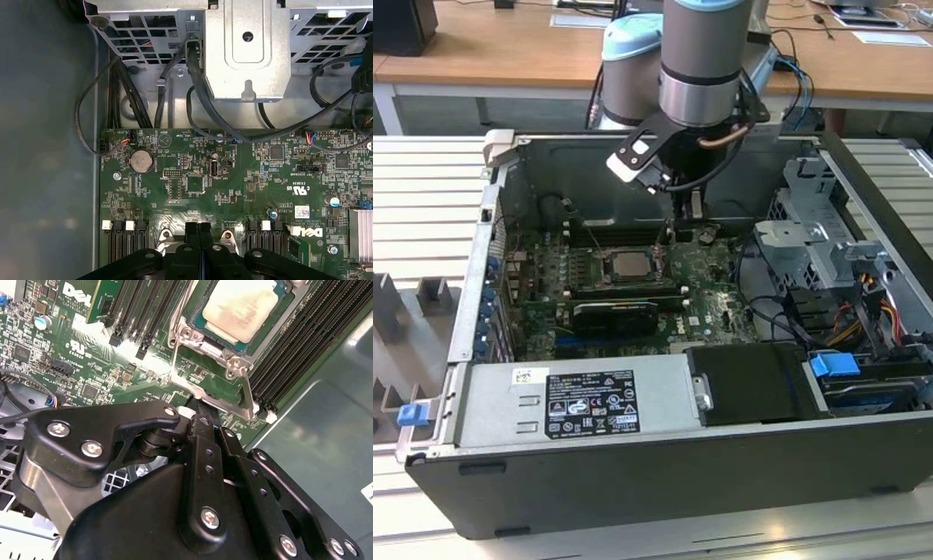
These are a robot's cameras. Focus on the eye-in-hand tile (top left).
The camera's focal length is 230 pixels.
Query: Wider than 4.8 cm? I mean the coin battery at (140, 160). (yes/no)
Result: no
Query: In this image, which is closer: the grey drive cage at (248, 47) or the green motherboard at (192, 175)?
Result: the grey drive cage
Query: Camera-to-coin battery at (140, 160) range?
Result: about 21 cm
